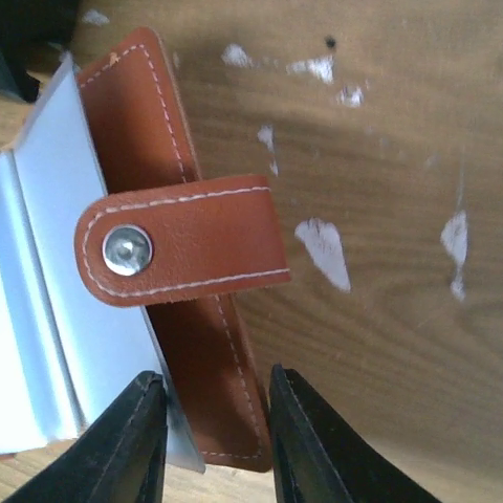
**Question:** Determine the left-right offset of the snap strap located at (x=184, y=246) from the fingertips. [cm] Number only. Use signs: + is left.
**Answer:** 0.6

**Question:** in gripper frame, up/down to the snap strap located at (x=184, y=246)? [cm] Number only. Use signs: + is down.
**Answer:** -4.1

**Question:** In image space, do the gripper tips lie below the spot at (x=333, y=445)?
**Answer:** no

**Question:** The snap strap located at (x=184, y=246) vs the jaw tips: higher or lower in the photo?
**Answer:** higher

